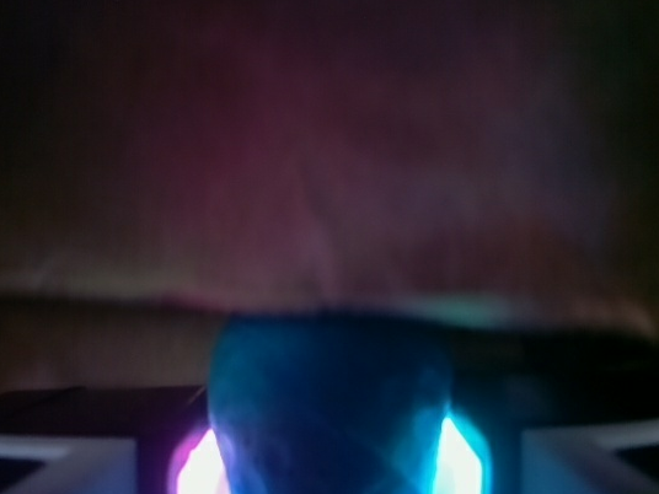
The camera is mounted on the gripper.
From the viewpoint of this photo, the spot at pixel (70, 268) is 0.079 m away.
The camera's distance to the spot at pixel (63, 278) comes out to 0.079 m.
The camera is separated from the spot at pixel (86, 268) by 0.079 m.
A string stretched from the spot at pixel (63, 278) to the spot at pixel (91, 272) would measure 0.006 m.
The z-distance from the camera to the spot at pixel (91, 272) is 0.079 m.
